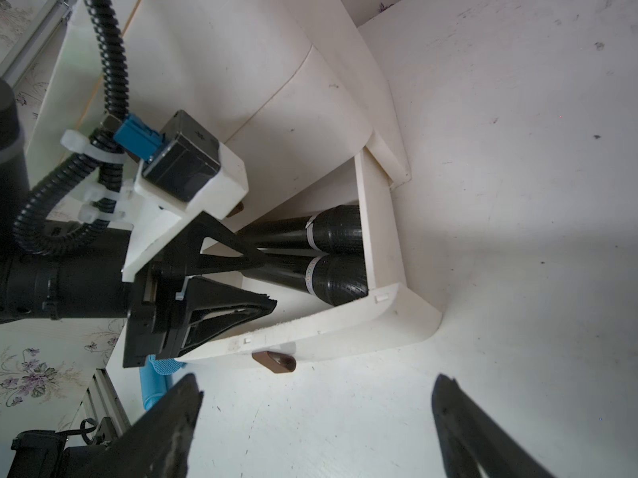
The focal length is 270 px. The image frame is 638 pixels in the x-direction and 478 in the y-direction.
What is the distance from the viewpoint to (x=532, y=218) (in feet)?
0.636

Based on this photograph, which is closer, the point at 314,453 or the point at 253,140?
the point at 253,140

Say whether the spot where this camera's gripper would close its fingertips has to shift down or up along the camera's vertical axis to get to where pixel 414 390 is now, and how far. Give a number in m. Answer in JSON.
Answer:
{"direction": "down", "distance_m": 0.053}

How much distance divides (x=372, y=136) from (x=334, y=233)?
0.273 feet

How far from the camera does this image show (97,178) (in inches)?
5.51

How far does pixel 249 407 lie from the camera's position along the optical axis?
29.3cm

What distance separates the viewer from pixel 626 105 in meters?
0.185

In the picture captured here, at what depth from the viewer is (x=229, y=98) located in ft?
0.559

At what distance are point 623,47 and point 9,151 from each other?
38.3 centimetres

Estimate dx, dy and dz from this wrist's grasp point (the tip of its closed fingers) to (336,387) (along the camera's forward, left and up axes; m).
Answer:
(0.142, -0.018, -0.072)

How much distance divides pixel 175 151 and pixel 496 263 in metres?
0.216

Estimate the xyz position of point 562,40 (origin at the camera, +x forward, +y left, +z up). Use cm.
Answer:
(23.0, -20.4, 15.6)

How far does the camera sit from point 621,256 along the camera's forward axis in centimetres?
15.9

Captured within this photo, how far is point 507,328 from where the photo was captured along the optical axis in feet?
0.590

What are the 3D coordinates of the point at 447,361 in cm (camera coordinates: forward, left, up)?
(19.3, -9.1, -8.1)

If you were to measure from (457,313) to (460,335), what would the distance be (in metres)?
0.015

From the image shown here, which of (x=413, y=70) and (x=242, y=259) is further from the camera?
(x=413, y=70)

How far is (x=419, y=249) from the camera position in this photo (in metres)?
0.238

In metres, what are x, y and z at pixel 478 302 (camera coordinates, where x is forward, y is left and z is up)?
(0.195, -0.114, -0.042)

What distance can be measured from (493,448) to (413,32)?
431mm

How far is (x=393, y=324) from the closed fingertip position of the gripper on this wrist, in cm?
8.5

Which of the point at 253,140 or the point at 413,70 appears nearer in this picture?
the point at 253,140

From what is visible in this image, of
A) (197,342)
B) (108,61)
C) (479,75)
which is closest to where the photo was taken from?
(108,61)

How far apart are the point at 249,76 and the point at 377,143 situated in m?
0.118

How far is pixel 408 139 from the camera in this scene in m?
0.292

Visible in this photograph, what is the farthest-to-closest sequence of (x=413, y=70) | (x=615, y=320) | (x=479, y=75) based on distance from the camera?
(x=413, y=70), (x=479, y=75), (x=615, y=320)

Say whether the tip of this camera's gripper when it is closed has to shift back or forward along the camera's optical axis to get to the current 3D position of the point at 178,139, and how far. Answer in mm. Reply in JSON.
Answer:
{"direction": "forward", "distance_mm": 28}
